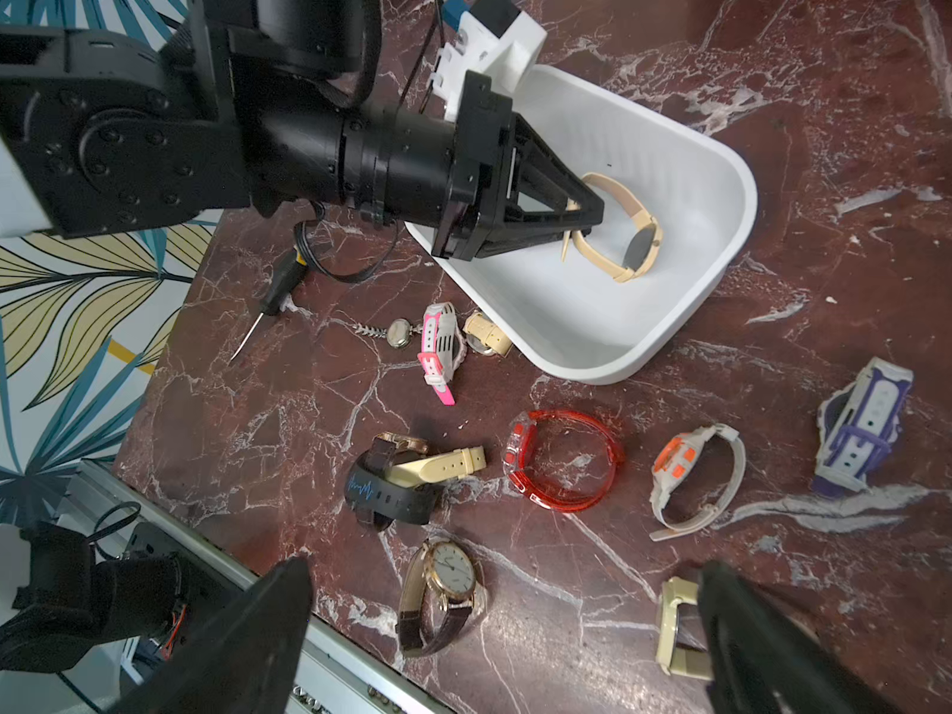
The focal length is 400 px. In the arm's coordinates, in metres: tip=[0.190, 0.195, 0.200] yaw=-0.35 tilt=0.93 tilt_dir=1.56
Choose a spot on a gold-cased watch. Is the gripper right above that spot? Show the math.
Gold-cased watch: pixel (444, 586)
Going straight down, the gripper lands at: (621, 551)
Gap right in the picture ≈ -0.108 m
Gap up in the picture ≈ -0.021 m
Picture right, in the arm's axes = (cos(yaw), sin(yaw)) = (cos(-0.35), sin(-0.35)) = (0.939, -0.343)
Picture up, in the arm's axes = (-sin(yaw), cos(yaw)) = (0.343, 0.939)
Move = gap right * picture right + gap up * picture up = -0.108 * (0.939, -0.343) + (-0.021) * (0.343, 0.939) = (-0.109, 0.017) m
New position = tip + move = (0.190, 0.195) + (-0.109, 0.017) = (0.081, 0.212) m
Length of the move = sqrt((-0.109)^2 + 0.017^2) = 0.110 m
Lined up (within 0.02 m)? 0.110 >= 0.02, so no
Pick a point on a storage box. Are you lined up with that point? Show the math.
Storage box: pixel (603, 322)
Going straight down, the gripper lands at: (621, 551)
Gap right in the picture ≈ 0.004 m
Gap up in the picture ≈ 0.145 m
Picture right, in the arm's axes = (cos(yaw), sin(yaw)) = (cos(-0.35), sin(-0.35)) = (0.939, -0.343)
Picture up, in the arm's axes = (-sin(yaw), cos(yaw)) = (0.343, 0.939)
Move = gap right * picture right + gap up * picture up = 0.004 * (0.939, -0.343) + 0.145 * (0.343, 0.939) = (0.053, 0.135) m
New position = tip + move = (0.190, 0.195) + (0.053, 0.135) = (0.243, 0.330) m
Length of the move = sqrt(0.053^2 + 0.135^2) = 0.145 m
Lined up (within 0.02 m)? 0.145 >= 0.02, so no
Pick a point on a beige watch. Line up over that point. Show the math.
Beige watch: pixel (632, 247)
Going straight down, the gripper lands at: (621, 551)
Gap right in the picture ≈ 0.033 m
Gap up in the picture ≈ 0.191 m
Picture right, in the arm's axes = (cos(yaw), sin(yaw)) = (cos(-0.35), sin(-0.35)) = (0.939, -0.343)
Picture up, in the arm's axes = (-sin(yaw), cos(yaw)) = (0.343, 0.939)
Move = gap right * picture right + gap up * picture up = 0.033 * (0.939, -0.343) + 0.191 * (0.343, 0.939) = (0.097, 0.168) m
New position = tip + move = (0.190, 0.195) + (0.097, 0.168) = (0.287, 0.363) m
Length of the move = sqrt(0.097^2 + 0.168^2) = 0.194 m
Lined up before moving (within 0.02 m)? 0.194 >= 0.02, so no
